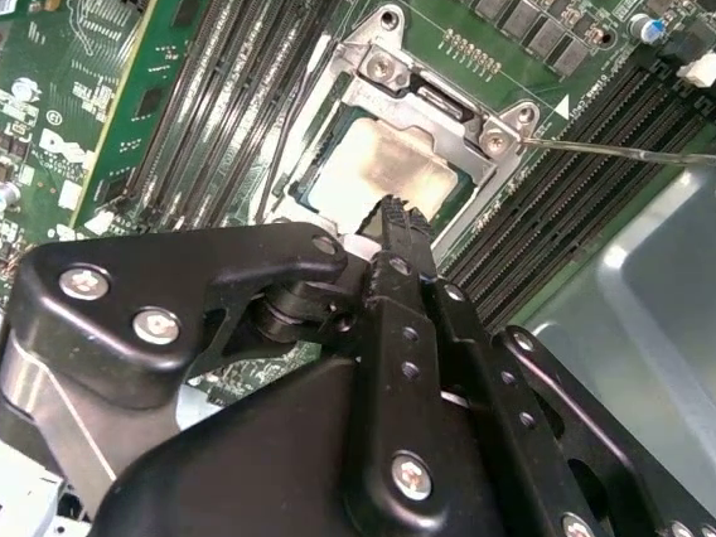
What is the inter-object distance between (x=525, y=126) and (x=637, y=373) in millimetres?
90

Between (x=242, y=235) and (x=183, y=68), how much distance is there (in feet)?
0.29

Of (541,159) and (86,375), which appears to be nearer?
(86,375)

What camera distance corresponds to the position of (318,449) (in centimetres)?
6.8

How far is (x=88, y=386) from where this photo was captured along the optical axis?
0.218 ft

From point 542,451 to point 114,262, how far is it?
7.2 cm

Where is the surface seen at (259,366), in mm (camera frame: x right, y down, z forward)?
(-47, 47, 239)

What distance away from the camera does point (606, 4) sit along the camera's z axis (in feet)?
0.49

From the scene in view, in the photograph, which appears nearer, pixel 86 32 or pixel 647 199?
pixel 86 32

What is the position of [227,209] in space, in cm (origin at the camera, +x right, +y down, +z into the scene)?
(-5.0, -2.2, 19.0)

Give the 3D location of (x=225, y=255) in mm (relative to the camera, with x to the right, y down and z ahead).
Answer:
(-24, -2, 92)

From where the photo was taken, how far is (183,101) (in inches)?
6.52

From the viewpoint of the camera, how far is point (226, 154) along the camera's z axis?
0.582 feet

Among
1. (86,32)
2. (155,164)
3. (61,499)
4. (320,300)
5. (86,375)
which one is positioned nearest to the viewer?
(86,375)

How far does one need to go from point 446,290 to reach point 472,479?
56mm

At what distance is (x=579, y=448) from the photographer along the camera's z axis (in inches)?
3.93

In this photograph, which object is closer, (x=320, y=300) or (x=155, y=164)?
(x=320, y=300)

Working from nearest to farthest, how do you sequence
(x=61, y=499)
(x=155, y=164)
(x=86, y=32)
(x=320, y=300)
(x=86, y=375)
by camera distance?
(x=86, y=375), (x=320, y=300), (x=86, y=32), (x=155, y=164), (x=61, y=499)

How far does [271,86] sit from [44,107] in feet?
0.26

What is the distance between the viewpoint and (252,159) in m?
0.18

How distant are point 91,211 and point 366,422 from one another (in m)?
0.13

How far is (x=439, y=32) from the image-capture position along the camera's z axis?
0.509 feet

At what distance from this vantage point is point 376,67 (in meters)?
0.16
